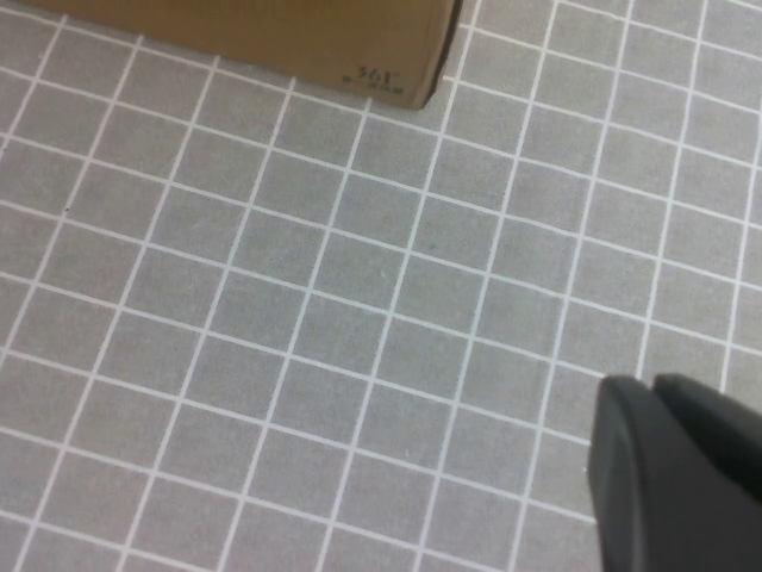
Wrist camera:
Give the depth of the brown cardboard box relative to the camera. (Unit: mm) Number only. 391
